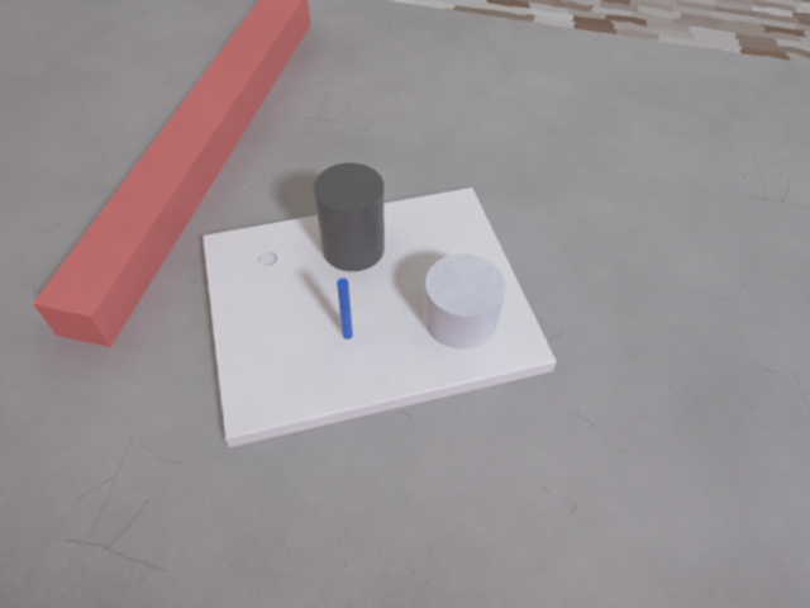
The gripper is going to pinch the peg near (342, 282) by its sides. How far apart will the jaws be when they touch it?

5 mm

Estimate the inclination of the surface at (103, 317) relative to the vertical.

0°

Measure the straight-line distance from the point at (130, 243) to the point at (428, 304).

141 mm

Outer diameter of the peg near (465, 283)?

34 mm

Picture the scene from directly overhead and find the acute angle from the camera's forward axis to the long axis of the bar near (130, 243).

12°

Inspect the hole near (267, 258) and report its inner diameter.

9 mm

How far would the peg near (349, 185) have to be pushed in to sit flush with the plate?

41 mm

